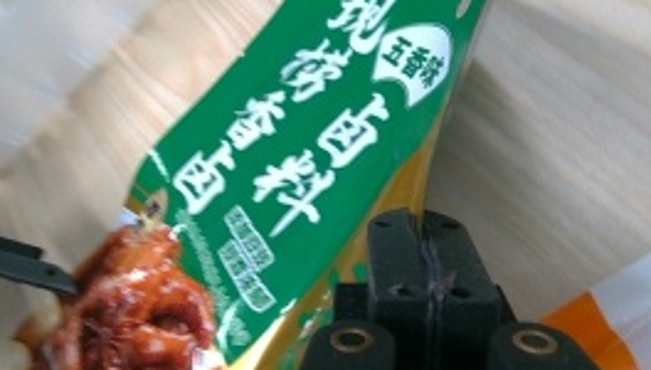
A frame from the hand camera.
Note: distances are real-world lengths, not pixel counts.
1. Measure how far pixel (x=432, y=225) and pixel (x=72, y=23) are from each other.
20.4 cm
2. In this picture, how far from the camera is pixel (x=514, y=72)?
17.6 cm
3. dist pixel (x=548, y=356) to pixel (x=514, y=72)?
13.0 cm
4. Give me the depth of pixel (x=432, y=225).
10.9 cm
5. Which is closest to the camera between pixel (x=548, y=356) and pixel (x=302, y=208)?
pixel (x=548, y=356)
